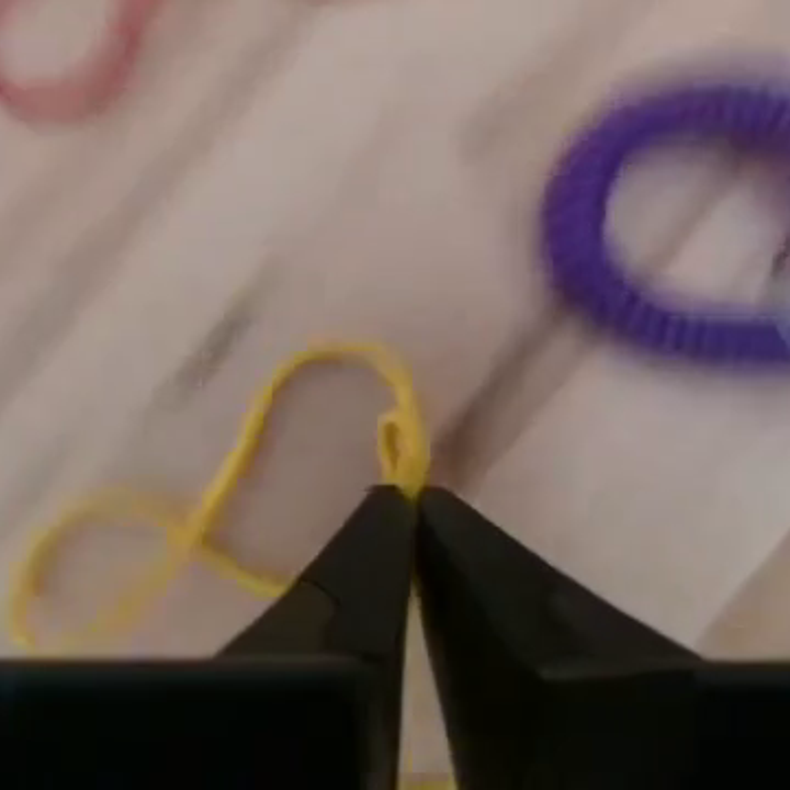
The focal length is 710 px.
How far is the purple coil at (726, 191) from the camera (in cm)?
10.9
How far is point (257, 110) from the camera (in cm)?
11.6
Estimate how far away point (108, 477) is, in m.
0.118
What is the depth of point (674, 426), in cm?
11.3
